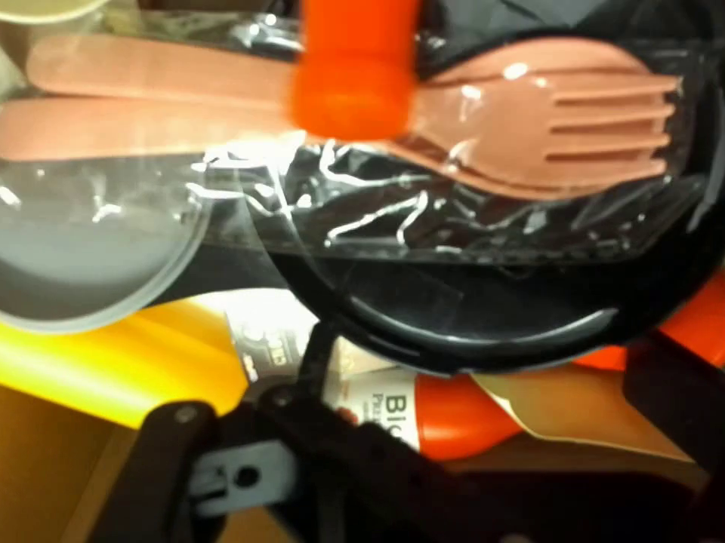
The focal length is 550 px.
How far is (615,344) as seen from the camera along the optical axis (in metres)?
0.148

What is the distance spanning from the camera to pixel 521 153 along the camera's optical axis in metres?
0.124

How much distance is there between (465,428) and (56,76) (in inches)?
5.90

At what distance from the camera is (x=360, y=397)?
0.182 m

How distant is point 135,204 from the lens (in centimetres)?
13.7

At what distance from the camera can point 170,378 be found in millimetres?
186

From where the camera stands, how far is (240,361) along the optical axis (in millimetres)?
194

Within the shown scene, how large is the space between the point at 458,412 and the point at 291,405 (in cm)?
8.2

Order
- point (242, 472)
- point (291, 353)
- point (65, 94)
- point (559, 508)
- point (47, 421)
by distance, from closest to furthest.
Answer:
point (559, 508), point (242, 472), point (65, 94), point (291, 353), point (47, 421)

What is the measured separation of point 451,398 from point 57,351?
12.8 cm

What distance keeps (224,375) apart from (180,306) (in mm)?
28

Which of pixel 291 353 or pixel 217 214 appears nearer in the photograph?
pixel 217 214

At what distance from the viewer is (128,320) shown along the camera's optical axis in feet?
0.612

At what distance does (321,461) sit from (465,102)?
8.1 centimetres

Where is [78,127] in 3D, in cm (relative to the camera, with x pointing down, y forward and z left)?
(-3.4, 13.3, 6.7)

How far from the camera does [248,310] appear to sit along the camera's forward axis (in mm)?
183

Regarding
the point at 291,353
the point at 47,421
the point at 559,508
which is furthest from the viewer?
the point at 47,421

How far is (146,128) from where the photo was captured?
131 millimetres

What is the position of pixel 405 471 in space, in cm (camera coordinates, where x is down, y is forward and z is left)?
(3.1, 8.6, -0.7)

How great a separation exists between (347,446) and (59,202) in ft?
0.322

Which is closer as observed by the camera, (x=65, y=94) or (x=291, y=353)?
(x=65, y=94)

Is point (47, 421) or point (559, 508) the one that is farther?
point (47, 421)

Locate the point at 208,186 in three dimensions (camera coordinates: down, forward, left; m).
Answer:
(-0.020, 0.134, 0.037)
